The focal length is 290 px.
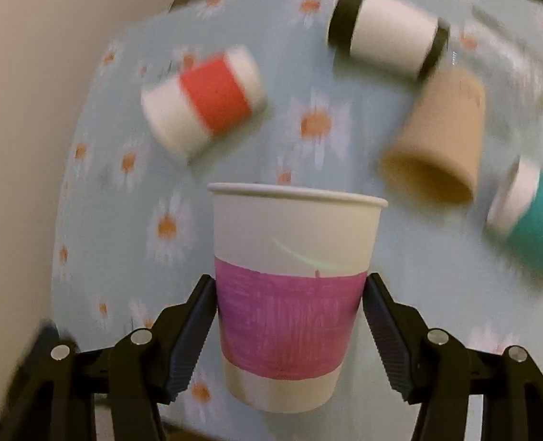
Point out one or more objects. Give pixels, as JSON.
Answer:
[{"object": "clear glass jar", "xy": [512, 68]}, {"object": "pink band", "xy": [291, 297]}]

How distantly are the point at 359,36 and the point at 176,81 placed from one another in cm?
14.6

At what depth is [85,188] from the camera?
1.021 ft

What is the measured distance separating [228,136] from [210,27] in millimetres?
162

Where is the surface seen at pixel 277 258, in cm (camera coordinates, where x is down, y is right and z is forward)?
(1.2, 0.2, 9.1)

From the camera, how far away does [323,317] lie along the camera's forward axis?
9.6cm

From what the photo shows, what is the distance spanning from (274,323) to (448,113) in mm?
154

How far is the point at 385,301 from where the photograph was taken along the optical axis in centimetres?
9.4

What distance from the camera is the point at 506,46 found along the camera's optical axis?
0.603 ft

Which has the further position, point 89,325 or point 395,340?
point 89,325

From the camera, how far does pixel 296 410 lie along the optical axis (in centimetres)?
10.3

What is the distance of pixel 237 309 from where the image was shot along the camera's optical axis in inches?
3.95

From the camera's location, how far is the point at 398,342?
77 millimetres

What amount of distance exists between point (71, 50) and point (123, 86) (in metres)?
0.473

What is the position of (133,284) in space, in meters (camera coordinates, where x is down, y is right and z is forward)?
(0.064, -0.139, 0.266)

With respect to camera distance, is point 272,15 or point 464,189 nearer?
point 464,189

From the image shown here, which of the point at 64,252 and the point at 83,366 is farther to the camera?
the point at 64,252

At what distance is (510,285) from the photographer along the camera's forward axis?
0.166m
